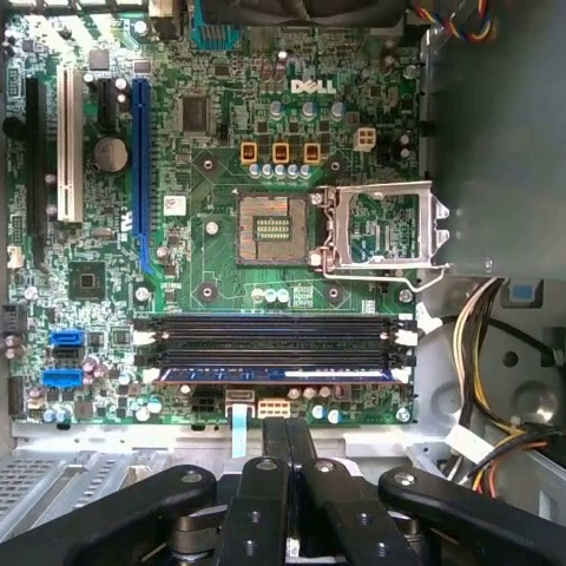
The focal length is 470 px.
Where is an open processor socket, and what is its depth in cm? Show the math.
Location: (270, 225)
Endpoints: (238, 229), (307, 229)
Apparent span = 307 − 238 = 69 px
Real span ≈ 4.0 cm
Distance from the camera = focal length × real span ÷ apparent span = 470 × 4.0 ÷ 69 = 27.2 cm
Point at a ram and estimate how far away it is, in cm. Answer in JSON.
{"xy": [275, 374], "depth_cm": 26.2}
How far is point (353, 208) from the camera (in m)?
0.277
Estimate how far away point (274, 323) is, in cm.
27.5
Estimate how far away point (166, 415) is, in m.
0.283
